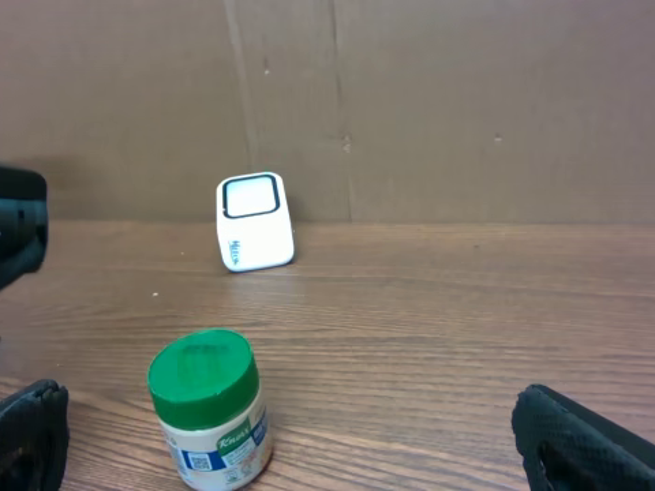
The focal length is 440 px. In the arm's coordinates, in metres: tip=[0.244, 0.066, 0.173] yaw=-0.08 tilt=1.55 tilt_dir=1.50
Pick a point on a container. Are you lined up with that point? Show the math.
Container: pixel (204, 375)
Where the gripper would land, going straight down: below the image
Offset right in the image: about -0.074 m
Offset up in the image: about 0.130 m
Image right, in the arm's axes = (cos(yaw), sin(yaw)) = (cos(-0.08), sin(-0.08)) = (0.997, -0.080)
Image up, in the arm's axes = (-sin(yaw), cos(yaw)) = (0.080, 0.997)
Move = offset right * image right + offset up * image up = -0.074 * (0.997, -0.080) + 0.130 * (0.080, 0.997) = (-0.063, 0.136) m
Goal = tip + move = (0.244, 0.066) + (-0.063, 0.136) = (0.181, 0.202) m
Distance to move = sqrt((-0.063)^2 + 0.136^2) = 0.150 m
Lined up (within 0.02 m)? 0.150 >= 0.02, so no
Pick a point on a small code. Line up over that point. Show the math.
Small code: pixel (201, 464)
Where the gripper would land, going straight down: below the image
Offset right in the image: about -0.080 m
Offset up in the image: about 0.105 m
Image right, in the arm's axes = (cos(yaw), sin(yaw)) = (cos(-0.08), sin(-0.08)) = (0.997, -0.080)
Image up, in the arm's axes = (-sin(yaw), cos(yaw)) = (0.080, 0.997)
Move = offset right * image right + offset up * image up = -0.080 * (0.997, -0.080) + 0.105 * (0.080, 0.997) = (-0.071, 0.111) m
Goal = tip + move = (0.244, 0.066) + (-0.071, 0.111) = (0.173, 0.177) m
Distance to move = sqrt((-0.071)^2 + 0.111^2) = 0.132 m
Lined up before the move (within 0.02 m)? 0.132 >= 0.02, so no
